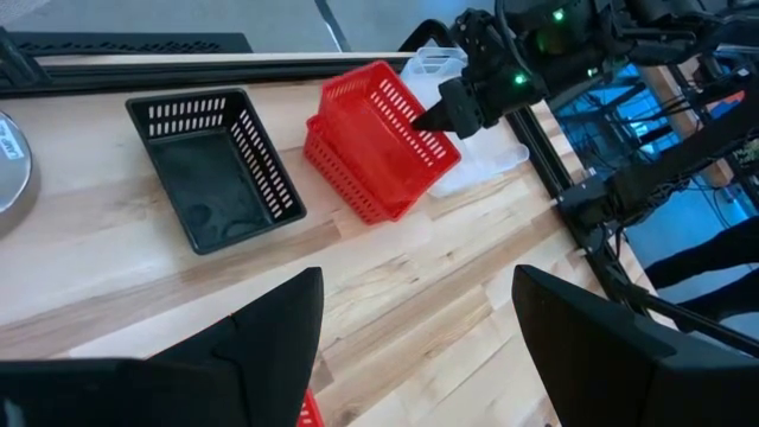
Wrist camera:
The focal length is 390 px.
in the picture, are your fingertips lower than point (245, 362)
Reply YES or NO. NO
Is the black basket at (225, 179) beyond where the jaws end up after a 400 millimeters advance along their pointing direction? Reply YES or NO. NO
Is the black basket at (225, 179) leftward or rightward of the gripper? left
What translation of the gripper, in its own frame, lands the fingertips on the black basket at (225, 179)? 181 millimeters left, 47 millimeters down, 305 millimeters forward
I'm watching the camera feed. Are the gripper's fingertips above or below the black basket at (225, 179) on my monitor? below
